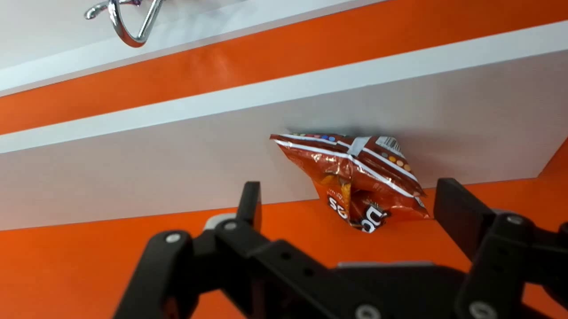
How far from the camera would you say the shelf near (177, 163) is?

The shelf near (177, 163) has a depth from the camera of 34.4 cm.

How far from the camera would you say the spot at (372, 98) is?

The spot at (372, 98) has a depth from the camera of 25.0 cm.

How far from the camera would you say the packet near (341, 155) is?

The packet near (341, 155) has a depth from the camera of 25.3 cm.

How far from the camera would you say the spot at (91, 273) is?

The spot at (91, 273) has a depth from the camera of 46.6 cm.

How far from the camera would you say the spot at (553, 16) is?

The spot at (553, 16) has a depth from the camera of 48.4 cm.

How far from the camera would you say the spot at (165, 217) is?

The spot at (165, 217) has a depth from the camera of 46.3 cm.

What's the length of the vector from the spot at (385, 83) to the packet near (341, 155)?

The 3D distance between the spot at (385, 83) and the packet near (341, 155) comes to 6.2 cm.

